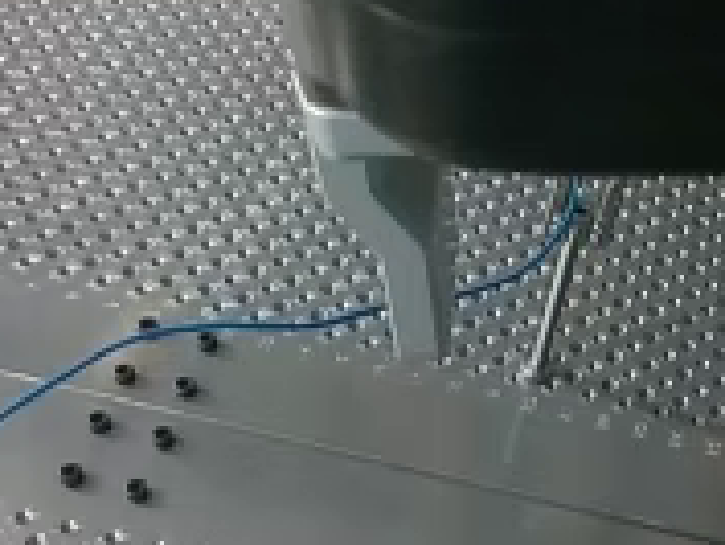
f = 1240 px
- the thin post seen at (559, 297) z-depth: 622 millimeters
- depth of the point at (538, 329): 636 millimeters
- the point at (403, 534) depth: 591 millimeters
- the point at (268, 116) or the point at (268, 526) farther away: the point at (268, 116)
